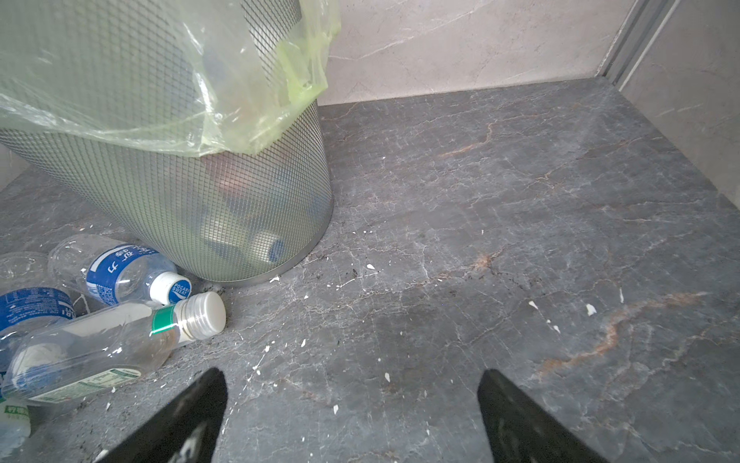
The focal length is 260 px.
**Question:** Relative to the gripper, which way, left or right in the camera view, is the blue-labelled bottle at pixel (120, 270)'s sideways misalignment?
**Answer:** left

**Question:** Would a person facing the camera need to reach to their right to get the blue-labelled bottle at pixel (120, 270)?
**Answer:** yes

**Question:** Does hugging the right side of the frame give less or more clearance from the green-banded bottle at pixel (100, 344) than hugging the left side?
**Answer:** more

**Question:** Measuring in pixels up from the bottom edge of the photo, is the blue-labelled bottle at pixel (120, 270) at a lesser height than the green-banded bottle at pixel (100, 344)?
**Answer:** no

